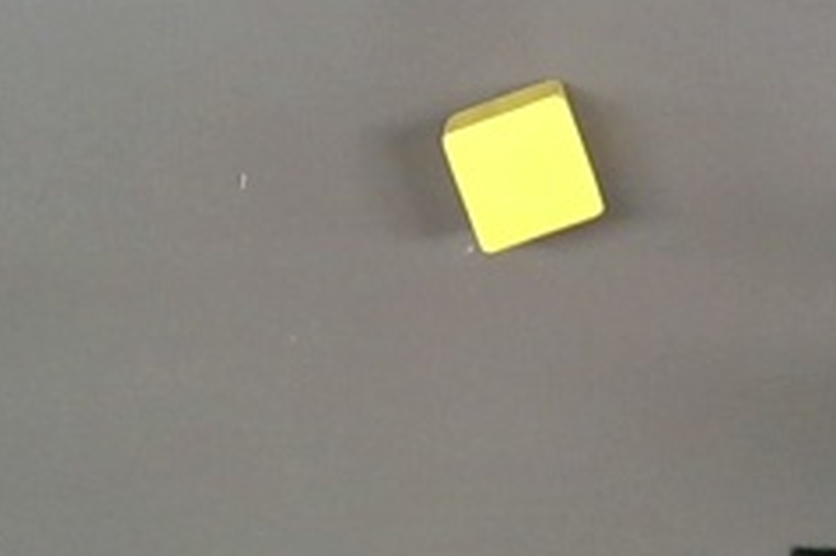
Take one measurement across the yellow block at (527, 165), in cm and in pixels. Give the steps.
True span ≈ 5.2 cm
Opposite edges: (457, 189), (590, 145)
Span in pixels = √((590 − 457)² + (189 − 145)²) = 140 px
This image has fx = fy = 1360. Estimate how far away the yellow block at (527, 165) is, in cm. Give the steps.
Depth = focal length × true span ÷ span in pixels = 1360 × 5.2 ÷ 140 = 50.5 cm
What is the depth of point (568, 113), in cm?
50.8
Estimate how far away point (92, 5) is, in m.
0.56
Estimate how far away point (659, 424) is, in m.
0.57
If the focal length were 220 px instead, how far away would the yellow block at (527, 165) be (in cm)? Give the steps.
Depth = focal length × true span ÷ span in pixels = 220 × 5.2 ÷ 140 = 8.2 cm
